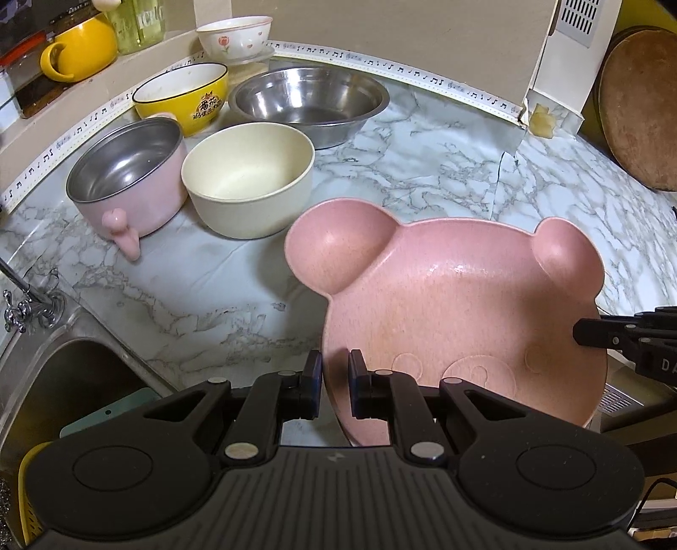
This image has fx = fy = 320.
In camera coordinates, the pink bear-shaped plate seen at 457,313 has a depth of 19.3 cm.
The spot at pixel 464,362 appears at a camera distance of 18.1 cm.
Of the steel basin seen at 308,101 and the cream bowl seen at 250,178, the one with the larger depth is the steel basin.
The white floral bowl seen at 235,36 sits 30.9 cm from the camera.
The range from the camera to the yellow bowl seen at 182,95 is 27.9 cm.
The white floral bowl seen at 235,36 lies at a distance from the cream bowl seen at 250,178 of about 22.5 cm.
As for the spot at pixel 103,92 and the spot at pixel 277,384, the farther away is the spot at pixel 103,92.
